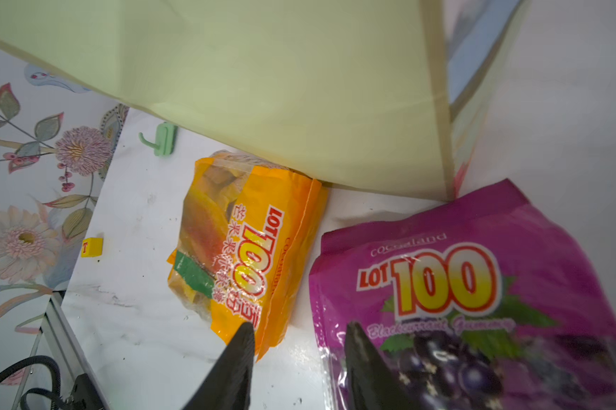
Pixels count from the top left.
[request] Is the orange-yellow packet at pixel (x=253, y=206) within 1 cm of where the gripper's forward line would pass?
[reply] No
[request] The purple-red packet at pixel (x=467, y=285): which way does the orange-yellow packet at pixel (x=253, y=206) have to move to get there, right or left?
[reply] Right
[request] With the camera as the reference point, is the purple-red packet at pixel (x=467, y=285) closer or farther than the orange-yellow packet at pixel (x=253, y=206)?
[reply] Closer
